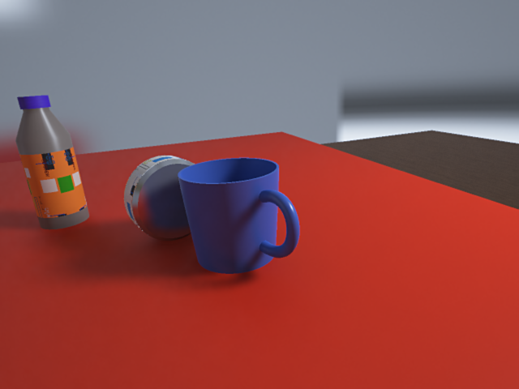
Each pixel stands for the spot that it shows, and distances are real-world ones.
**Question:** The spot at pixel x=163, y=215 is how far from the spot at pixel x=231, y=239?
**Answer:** 10 cm.

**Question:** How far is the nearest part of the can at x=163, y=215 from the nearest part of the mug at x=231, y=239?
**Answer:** 2 cm.

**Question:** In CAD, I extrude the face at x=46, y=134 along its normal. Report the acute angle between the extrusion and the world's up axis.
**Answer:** 64 deg.

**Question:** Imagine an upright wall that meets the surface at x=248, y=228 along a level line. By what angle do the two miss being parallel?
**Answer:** 5 deg.

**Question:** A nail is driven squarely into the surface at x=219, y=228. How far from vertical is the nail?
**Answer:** 85 deg.

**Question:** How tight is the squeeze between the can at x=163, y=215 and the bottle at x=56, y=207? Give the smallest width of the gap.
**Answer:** 11 cm.

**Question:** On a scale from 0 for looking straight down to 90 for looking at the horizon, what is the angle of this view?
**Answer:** 71 deg.

